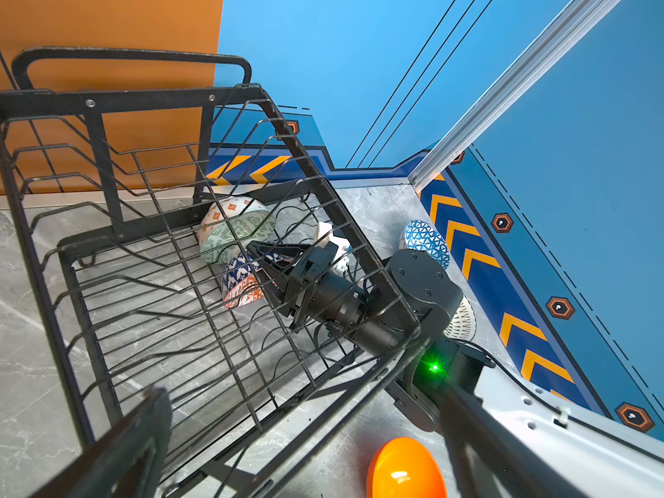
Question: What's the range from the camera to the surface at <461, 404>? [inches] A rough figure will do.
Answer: 4

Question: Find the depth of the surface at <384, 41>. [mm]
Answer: 422

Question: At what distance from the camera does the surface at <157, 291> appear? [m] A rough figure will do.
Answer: 0.37

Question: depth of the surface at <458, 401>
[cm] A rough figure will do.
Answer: 9

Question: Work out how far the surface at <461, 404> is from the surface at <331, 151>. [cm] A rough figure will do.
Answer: 55

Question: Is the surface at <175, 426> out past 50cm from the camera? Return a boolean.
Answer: False

